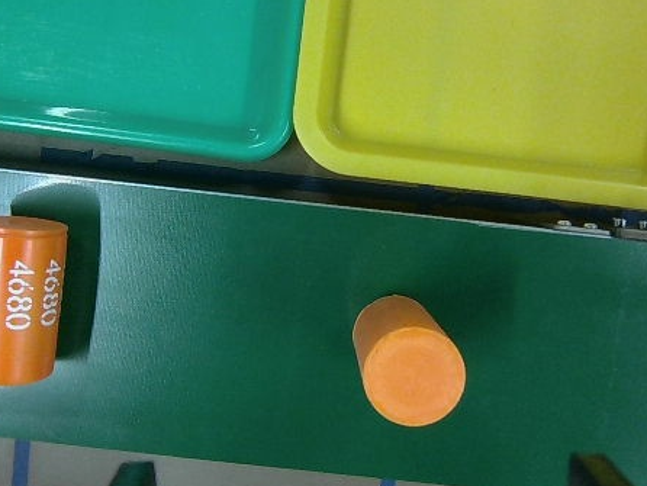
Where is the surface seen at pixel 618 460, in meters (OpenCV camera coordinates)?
(0.168, 0.124, 0.386)

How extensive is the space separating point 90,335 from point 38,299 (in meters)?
0.04

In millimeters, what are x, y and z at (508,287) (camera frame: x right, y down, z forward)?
(103, 25, 376)

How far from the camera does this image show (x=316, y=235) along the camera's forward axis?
37.2cm

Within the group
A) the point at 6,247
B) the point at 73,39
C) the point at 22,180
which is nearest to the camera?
the point at 6,247

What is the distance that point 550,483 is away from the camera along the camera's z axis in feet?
1.27

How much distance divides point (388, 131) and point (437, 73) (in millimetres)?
48

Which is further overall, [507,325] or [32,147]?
[32,147]

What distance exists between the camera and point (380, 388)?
30.6 cm

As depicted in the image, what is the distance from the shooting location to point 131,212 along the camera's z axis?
371 mm

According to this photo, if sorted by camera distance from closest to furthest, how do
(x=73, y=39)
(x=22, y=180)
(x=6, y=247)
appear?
1. (x=6, y=247)
2. (x=22, y=180)
3. (x=73, y=39)

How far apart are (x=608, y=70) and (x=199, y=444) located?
1.118 ft

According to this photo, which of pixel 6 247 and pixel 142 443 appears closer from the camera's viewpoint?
pixel 6 247

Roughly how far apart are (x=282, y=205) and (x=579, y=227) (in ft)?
0.55

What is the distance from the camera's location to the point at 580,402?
383mm

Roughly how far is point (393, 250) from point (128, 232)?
5.83 inches

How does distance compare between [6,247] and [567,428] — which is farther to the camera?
[567,428]

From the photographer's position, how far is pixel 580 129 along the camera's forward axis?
43.1 cm

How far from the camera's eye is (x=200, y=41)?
1.383ft

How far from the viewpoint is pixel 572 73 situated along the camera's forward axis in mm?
427

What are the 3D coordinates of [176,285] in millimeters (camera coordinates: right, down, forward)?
(-83, 24, 376)

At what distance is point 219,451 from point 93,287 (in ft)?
0.39

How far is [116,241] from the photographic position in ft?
1.22
